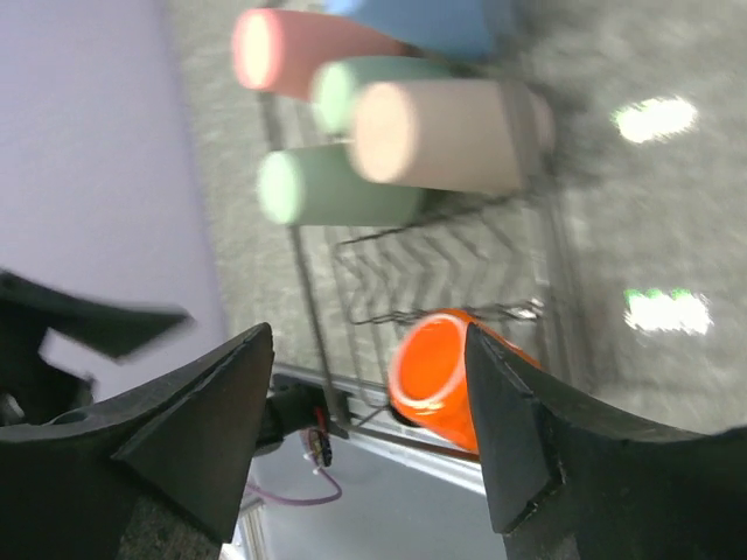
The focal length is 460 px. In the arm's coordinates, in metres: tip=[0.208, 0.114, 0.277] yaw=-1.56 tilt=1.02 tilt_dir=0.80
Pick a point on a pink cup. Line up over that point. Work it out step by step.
Pink cup: pixel (281, 46)
Where the gripper would land: (665, 248)
Offset right in the picture ≈ -0.229 m
Offset up in the picture ≈ 0.145 m
Picture right, in the arm's axes = (cos(yaw), sin(yaw)) = (cos(-1.56), sin(-1.56)) = (0.011, -1.000)
Picture up, in the arm's axes = (-sin(yaw), cos(yaw)) = (1.000, 0.011)
Move = offset right × picture right + offset up × picture up = -0.229 × (0.011, -1.000) + 0.145 × (1.000, 0.011) = (0.142, 0.231) m
Goal = tip + move = (0.208, 0.114) + (0.142, 0.231) = (0.350, 0.345) m
Distance to move = √(0.142² + 0.231²) = 0.271 m
Already lined up (within 0.02 m)? 0.271 ≥ 0.02, so no
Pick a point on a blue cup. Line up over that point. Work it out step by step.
Blue cup: pixel (465, 29)
Where the gripper would land: (665, 248)
Offset right in the picture ≈ -0.123 m
Offset up in the picture ≈ 0.151 m
Picture right, in the arm's axes = (cos(yaw), sin(yaw)) = (cos(-1.56), sin(-1.56)) = (0.011, -1.000)
Picture up, in the arm's axes = (-sin(yaw), cos(yaw)) = (1.000, 0.011)
Move = offset right × picture right + offset up × picture up = -0.123 × (0.011, -1.000) + 0.151 × (1.000, 0.011) = (0.150, 0.125) m
Goal = tip + move = (0.208, 0.114) + (0.150, 0.125) = (0.358, 0.239) m
Distance to move = √(0.150² + 0.125²) = 0.195 m
Already lined up (within 0.02 m)? 0.195 ≥ 0.02, so no
